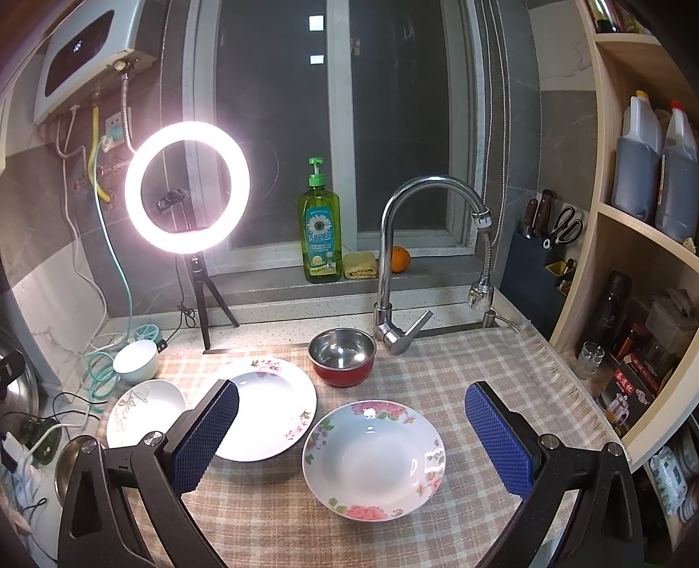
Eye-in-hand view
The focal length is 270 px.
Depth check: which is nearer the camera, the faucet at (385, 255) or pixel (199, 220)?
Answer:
The faucet at (385, 255).
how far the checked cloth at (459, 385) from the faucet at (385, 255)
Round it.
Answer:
26 cm.
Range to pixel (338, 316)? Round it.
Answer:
66 cm.
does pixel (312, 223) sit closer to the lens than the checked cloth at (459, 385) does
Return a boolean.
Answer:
False
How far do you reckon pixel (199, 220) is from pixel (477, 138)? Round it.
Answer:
78 cm.
